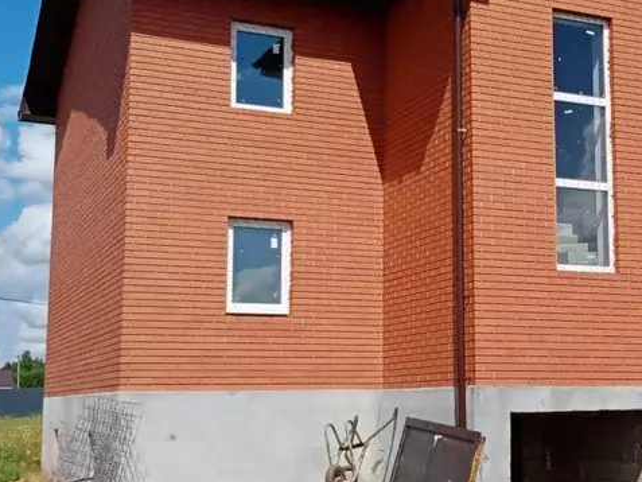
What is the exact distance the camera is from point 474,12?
987 centimetres

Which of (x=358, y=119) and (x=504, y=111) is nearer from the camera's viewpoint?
(x=504, y=111)

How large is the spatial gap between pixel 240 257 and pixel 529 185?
336cm

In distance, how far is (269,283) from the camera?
11.4 m

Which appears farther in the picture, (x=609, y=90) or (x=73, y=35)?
(x=73, y=35)

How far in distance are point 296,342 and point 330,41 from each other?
352 cm

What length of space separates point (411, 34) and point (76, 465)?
6442 mm

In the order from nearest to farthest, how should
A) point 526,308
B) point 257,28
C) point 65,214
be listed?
1. point 526,308
2. point 257,28
3. point 65,214

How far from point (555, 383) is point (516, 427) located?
214 cm

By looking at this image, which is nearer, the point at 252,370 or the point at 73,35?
the point at 252,370

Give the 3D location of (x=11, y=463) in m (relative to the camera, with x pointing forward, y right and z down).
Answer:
(16.15, -4.65, 3.39)

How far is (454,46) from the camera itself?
32.7ft

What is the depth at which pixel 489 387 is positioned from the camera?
9318 millimetres

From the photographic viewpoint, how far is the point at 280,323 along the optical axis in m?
11.1

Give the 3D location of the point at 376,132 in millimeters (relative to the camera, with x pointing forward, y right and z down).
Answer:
(11874, 653, -1272)

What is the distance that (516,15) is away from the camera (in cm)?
1007

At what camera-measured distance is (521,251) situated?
9.68 meters

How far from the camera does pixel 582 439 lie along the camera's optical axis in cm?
1130

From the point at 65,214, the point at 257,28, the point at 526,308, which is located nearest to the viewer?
the point at 526,308

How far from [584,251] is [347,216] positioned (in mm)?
2802

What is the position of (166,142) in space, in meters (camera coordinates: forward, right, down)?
(11.11, -1.62, -1.06)

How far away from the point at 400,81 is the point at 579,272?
3.14 m

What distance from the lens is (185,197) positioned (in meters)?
11.1
